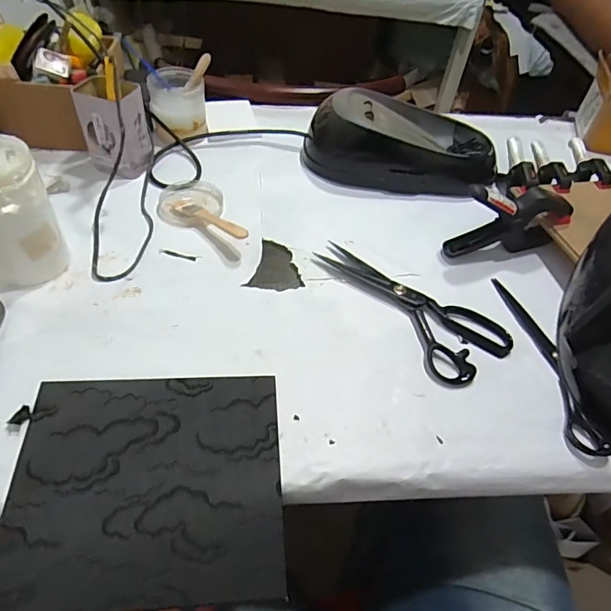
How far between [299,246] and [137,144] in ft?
0.90

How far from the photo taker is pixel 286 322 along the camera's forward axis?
519mm

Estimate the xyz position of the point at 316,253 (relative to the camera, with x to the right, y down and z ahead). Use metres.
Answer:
(0.015, -0.067, 0.591)

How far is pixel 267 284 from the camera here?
1.834 ft

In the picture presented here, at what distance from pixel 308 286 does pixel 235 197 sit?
0.19 m

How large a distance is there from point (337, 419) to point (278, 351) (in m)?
0.10

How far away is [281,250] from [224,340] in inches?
6.28

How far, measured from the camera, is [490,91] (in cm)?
192.7

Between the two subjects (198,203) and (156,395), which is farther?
(198,203)

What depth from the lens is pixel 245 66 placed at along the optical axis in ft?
6.89

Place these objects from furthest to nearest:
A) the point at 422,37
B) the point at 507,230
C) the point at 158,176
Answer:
the point at 422,37
the point at 158,176
the point at 507,230

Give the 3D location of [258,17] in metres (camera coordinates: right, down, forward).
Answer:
(-0.198, -1.227, 1.947)

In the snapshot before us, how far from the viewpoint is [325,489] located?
404 mm

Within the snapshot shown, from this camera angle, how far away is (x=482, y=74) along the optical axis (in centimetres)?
187.9

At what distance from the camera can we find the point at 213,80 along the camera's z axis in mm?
837

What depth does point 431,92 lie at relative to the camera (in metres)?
1.90

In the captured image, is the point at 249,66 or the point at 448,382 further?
the point at 249,66

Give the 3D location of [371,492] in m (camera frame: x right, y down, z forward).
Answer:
(0.060, 0.171, 0.415)

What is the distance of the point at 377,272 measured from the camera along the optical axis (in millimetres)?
572

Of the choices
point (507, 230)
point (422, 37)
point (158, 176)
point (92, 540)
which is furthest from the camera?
point (422, 37)

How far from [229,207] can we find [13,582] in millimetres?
469

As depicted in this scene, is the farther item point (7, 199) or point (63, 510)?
point (7, 199)

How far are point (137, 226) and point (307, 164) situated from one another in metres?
0.28
